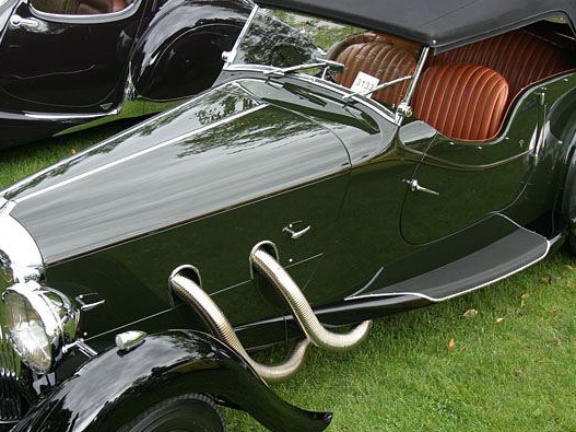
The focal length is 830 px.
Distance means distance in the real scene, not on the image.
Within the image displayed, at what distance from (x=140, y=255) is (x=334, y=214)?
0.98 m

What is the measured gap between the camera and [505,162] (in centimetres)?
452

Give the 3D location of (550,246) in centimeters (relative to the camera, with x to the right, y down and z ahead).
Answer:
(152, 18, 483)

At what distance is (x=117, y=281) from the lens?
3228 millimetres

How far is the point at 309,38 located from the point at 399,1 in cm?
51

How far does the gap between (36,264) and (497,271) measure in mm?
2463

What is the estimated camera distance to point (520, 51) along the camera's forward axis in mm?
5378

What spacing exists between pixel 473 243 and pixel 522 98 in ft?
2.66

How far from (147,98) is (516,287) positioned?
3.20 meters

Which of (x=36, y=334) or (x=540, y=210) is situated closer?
(x=36, y=334)

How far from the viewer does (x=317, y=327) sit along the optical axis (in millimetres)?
3559

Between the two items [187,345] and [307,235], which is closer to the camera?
[187,345]

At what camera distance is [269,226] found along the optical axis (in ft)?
11.8

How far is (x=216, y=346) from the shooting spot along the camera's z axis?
3.07 meters

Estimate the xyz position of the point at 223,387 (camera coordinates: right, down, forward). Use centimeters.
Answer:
(-24, 63, 302)

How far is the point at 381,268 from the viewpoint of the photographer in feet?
13.7

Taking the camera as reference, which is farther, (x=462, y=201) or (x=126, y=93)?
(x=126, y=93)

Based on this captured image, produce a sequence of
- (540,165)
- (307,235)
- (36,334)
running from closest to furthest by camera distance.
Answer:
(36,334) < (307,235) < (540,165)

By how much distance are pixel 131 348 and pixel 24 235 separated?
2.03 feet

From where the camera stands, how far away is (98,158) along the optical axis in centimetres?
356

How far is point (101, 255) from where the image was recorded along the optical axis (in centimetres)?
316

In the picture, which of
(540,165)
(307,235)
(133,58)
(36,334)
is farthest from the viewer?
(133,58)

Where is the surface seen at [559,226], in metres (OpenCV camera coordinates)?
(1.63, 0.07, 5.03)
